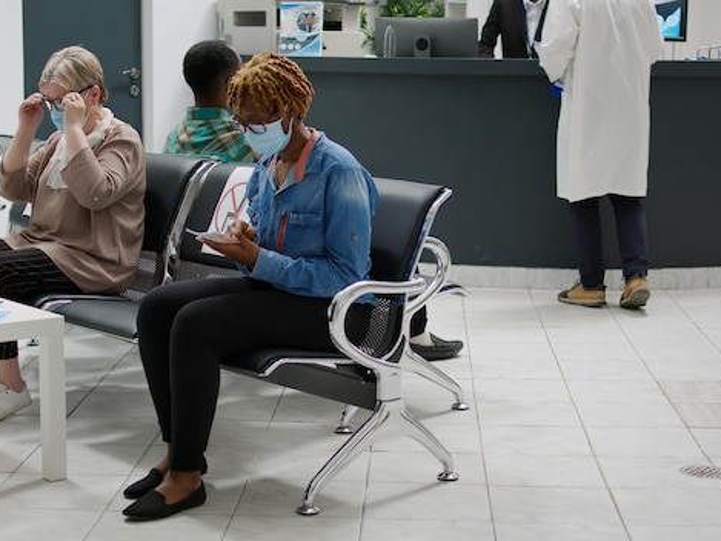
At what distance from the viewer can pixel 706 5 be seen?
9.70 meters

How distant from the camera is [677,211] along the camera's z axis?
659cm

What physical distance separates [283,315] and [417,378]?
144 centimetres

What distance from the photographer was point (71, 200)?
4277 mm

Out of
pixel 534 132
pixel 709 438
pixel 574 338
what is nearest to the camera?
pixel 709 438

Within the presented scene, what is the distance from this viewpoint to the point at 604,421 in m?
4.28

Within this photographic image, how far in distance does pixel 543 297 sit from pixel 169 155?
2.44m

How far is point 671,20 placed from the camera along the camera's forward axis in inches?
324

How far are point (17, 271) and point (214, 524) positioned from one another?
4.03 feet

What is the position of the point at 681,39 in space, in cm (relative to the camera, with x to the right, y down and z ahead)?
(188, -135, 816)

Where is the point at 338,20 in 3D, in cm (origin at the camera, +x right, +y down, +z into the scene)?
(-13, -151, 840)

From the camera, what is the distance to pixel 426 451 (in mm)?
3898

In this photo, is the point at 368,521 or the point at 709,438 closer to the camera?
the point at 368,521

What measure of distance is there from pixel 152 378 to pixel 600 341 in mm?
2478

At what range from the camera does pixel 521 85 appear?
6469 millimetres

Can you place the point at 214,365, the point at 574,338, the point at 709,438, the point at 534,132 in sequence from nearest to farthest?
the point at 214,365, the point at 709,438, the point at 574,338, the point at 534,132

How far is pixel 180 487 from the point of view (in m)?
3.34

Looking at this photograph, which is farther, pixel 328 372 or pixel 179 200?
pixel 179 200

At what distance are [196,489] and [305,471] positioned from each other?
44 cm

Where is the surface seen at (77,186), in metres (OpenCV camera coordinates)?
(-0.84, -0.25, 4.11)

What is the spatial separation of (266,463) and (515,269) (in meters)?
3.06

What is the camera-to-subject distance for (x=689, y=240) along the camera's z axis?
21.8 feet

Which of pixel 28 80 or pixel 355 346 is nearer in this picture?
pixel 355 346
